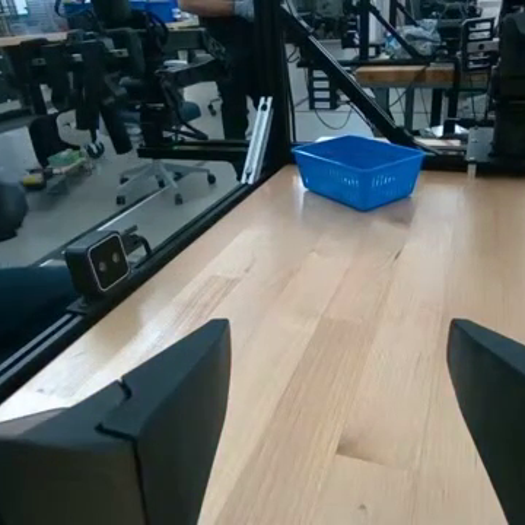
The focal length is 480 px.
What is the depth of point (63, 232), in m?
2.821
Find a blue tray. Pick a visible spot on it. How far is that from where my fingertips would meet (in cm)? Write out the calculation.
Where the fingertips would meet: pixel (347, 341), depth ≈ 10.9 cm
Blue tray: pixel (356, 172), depth ≈ 57.2 cm
Forward = object depth - fingertip depth = 57.2 - 10.9 = 46.3 cm
Right of the fingertips ≈ 5.5 cm
Down from the fingertips ≈ -12.4 cm
Straight-line distance = sqrt(forward^2 + right^2 + down^2) = sqrt(46.3^2 + 5.5^2 + (-12.4)^2) = 48.2 cm
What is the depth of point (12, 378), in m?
0.343
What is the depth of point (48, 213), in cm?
310.3
